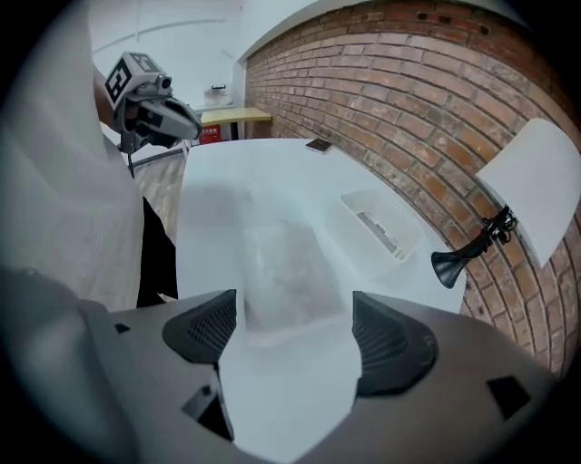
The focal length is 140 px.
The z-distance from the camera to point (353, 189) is 34.6 cm.
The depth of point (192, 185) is 26.7 cm.
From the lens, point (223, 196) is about 25.7 cm away.
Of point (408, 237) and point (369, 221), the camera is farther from point (369, 221).
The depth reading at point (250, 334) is 13.0 cm.
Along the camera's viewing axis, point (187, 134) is 14.4 cm out.
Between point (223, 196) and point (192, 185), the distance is 9.6 cm.
